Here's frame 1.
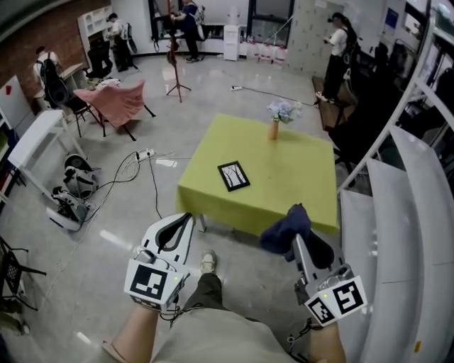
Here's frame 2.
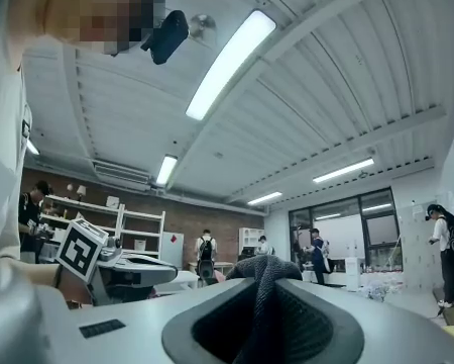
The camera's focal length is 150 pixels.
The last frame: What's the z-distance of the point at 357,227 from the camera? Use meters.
About 3.05 m.
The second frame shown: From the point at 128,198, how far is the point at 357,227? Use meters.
About 6.38 m.
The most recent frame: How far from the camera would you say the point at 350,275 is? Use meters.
About 2.40 m.
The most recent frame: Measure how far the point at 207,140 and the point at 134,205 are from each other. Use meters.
About 2.92 m.
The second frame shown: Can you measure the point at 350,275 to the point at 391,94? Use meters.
About 3.75 m.
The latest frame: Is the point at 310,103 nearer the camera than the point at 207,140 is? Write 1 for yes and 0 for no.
1
